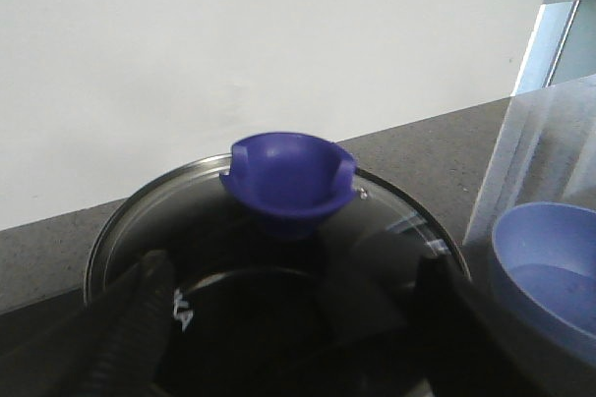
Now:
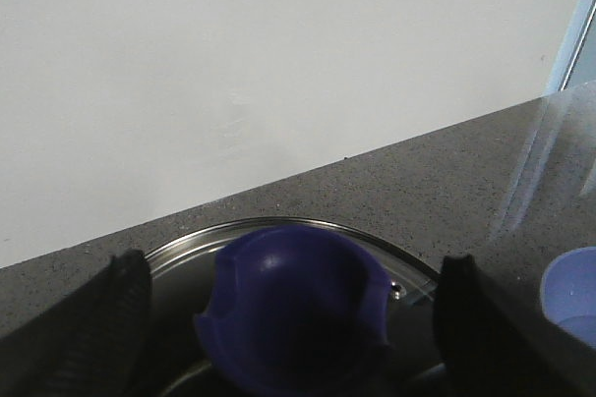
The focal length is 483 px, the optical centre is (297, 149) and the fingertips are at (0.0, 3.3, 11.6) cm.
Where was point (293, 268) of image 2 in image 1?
[286, 159]
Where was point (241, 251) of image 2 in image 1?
[249, 144]
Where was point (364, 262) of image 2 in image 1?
[338, 155]
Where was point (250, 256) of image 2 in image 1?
[256, 148]
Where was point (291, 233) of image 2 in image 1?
[286, 136]
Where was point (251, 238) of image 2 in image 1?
[257, 136]
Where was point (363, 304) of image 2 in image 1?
[336, 176]
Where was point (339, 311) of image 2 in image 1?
[320, 186]
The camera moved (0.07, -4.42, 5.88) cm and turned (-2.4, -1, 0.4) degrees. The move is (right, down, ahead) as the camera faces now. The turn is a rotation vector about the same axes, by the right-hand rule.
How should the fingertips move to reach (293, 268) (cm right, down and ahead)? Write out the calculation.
In image 1: (286, 159)
Lens distortion: small
Corrected for the turn = (286, 159) rotated by (2.4, 1, -0.4) degrees = (294, 139)
Shift in y = 139 - 268 = -129 px
Pixels from centre = 139 - 149 = -10 px
Depth = (focal length × move down - pixels from centre × move ahead) / shift = (483 × (-4.42) - (-10) × 5.88) / (-129) = (-2134.86 - (-58.8)) / (-129) = -2076.06 / (-129) = 16.1 cm
Right of the camera = (x - centre x) × depth / focal length = (293 - 297) × 16.1 / 483 = -0.1 cm
Down from the camera = (y - centre y) × depth / focal length = (268 - 149) × 16.1 / 483 = 4.0 cm
From the fingertips = (right, down, depth) - fingertips = (-0.1, 4.0, 16.1) - (0.0, 3.3, 11.6) = (-0.1, 0.7, 4.5) cm
Between the fingers? no
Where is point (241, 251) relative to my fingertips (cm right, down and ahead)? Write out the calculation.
In image 1: (249, 144)
Lens distortion: small
Corrected for the turn = (249, 144) rotated by (2.4, 1, -0.4) degrees = (257, 124)
Shift in y = 124 - 251 = -127 px
Pixels from centre = 124 - 149 = -25 px
Depth = (focal length × move down - pixels from centre × move ahead) / shift = (483 × (-4.42) - (-25) × 5.88) / (-127) = (-2134.86 - (-147)) / (-127) = -1987.86 / (-127) = 15.7 cm
Right of the camera = (x - centre x) × depth / focal length = (241 - 297) × 15.7 / 483 = -1.8 cm
Down from the camera = (y - centre y) × depth / focal length = (251 - 149) × 15.7 / 483 = 3.3 cm
From the fingertips = (right, down, depth) - fingertips = (-1.8, 3.3, 15.7) - (0.0, 3.3, 11.6) = (-1.8, 0.0, 4.1) cm
Between the fingers? no
